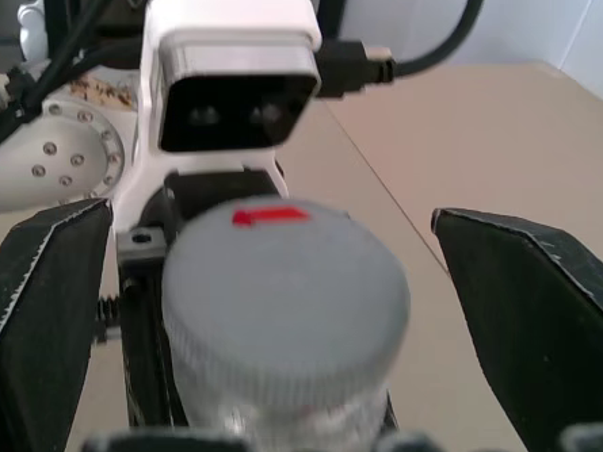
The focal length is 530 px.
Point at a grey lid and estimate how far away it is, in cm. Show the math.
Location: (286, 311)
Endpoints: (166, 265), (400, 339)
Apparent span = sqrt((400 - 166)^2 + (339 - 265)^2) = 245 px
Actual span: about 4.6 cm
Depth = focal length * actual span / apparent span = 530 * 4.6 / 245 = 10.0 cm
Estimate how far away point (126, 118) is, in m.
0.23
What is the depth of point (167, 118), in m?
0.15
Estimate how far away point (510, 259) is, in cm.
8.0
